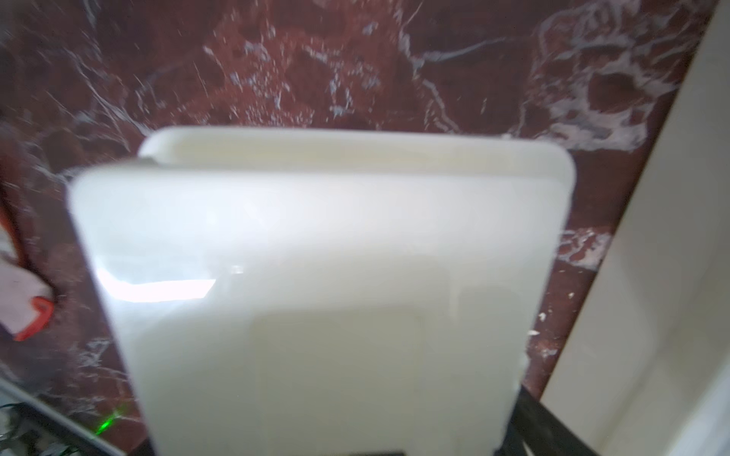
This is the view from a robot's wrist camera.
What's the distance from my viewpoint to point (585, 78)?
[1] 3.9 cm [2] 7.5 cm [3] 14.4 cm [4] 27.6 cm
3
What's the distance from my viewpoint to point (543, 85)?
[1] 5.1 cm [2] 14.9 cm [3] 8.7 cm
2
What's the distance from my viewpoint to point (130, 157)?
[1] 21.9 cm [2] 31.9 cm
1
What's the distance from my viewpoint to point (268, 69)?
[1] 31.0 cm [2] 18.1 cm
2
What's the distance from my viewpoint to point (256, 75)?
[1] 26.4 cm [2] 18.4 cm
2
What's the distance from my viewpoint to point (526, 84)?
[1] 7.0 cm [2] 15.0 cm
2
